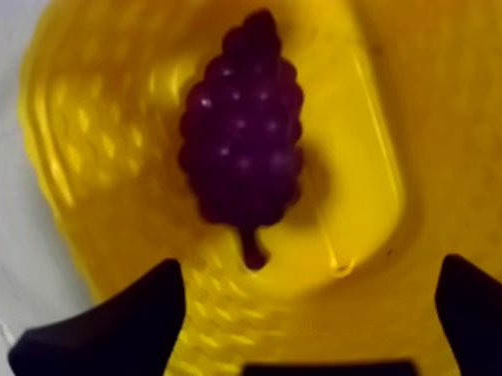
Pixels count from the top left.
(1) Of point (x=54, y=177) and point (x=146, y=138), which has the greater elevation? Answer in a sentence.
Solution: It's point (x=54, y=177).
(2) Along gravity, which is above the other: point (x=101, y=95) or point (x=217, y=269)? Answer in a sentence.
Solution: Point (x=101, y=95) is higher.
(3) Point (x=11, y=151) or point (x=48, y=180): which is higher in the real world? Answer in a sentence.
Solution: It's point (x=48, y=180).
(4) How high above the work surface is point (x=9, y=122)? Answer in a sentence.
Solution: It's 0.0 cm up.
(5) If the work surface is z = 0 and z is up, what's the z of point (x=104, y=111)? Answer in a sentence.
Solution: Its height is 6.0 cm.
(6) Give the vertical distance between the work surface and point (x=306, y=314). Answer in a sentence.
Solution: It's 2.1 cm up.
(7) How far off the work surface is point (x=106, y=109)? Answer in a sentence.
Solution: Its height is 5.7 cm.
